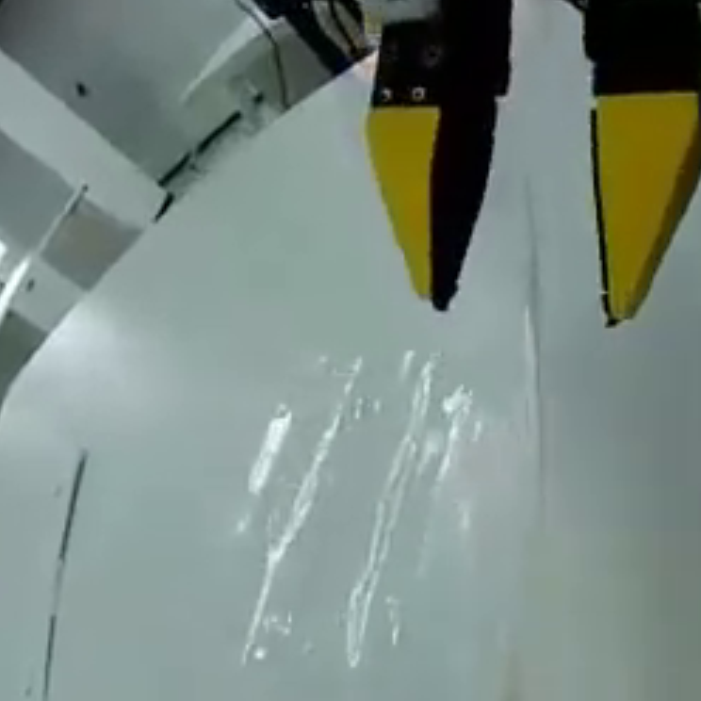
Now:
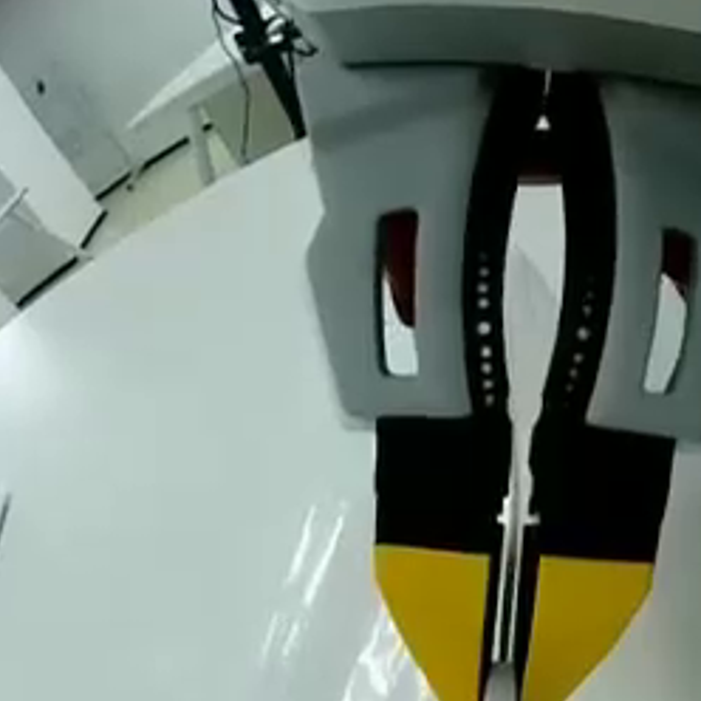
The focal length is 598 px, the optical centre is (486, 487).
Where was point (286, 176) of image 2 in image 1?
[326, 121]
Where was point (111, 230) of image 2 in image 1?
[175, 204]
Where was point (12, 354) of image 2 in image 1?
[80, 336]
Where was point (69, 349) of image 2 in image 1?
[131, 319]
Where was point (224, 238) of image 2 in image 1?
[270, 189]
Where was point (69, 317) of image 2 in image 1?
[130, 291]
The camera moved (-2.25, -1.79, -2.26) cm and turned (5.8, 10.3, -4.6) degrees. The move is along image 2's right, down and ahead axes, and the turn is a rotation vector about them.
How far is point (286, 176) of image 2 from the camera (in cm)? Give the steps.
In image 1: (326, 121)
Lens distortion: too large to triangulate
Depth by eye ≈ 58.0 cm
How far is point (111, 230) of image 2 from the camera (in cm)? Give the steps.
In image 1: (175, 204)
Lens distortion: too large to triangulate
Depth by eye ≈ 310.1 cm
